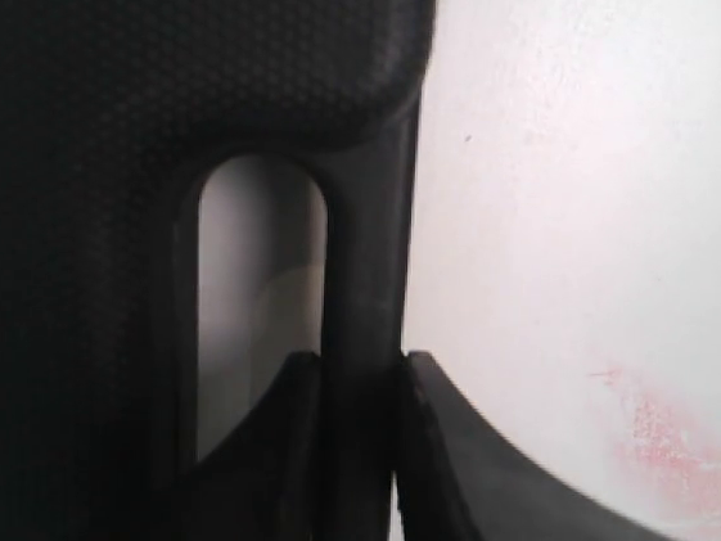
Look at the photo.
Estimate the real-world distance between the spot at (689, 416) and the spot at (584, 482).
0.029 metres
If you stretched a string from the spot at (704, 469) straight to the spot at (504, 517), how long would it be?
0.115 metres
I'd like to know which is nearer the camera: the spot at (279, 222) or the spot at (704, 469).
the spot at (279, 222)
Need depth of the spot at (618, 207) from the camera.
0.137 metres
Distance of the spot at (279, 222) relative to the spot at (618, 207)?
0.072 metres
